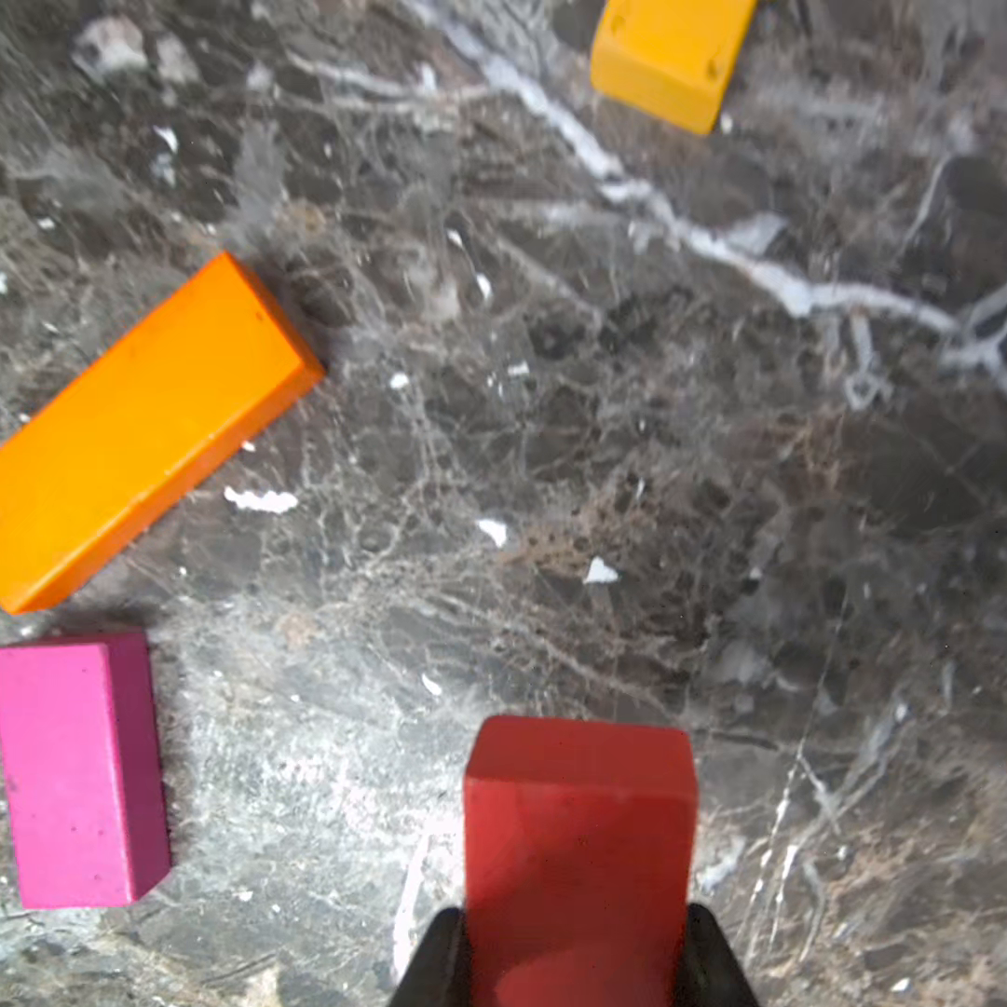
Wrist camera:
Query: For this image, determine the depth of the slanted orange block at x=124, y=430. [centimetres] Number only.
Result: 14.2
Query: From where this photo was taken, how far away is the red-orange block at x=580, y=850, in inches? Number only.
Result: 3.1
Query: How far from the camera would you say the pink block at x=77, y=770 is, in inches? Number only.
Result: 5.8
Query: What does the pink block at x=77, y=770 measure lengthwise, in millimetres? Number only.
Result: 62
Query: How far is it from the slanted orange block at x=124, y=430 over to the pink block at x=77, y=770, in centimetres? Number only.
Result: 7.6
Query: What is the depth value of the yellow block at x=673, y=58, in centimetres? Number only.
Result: 13.2
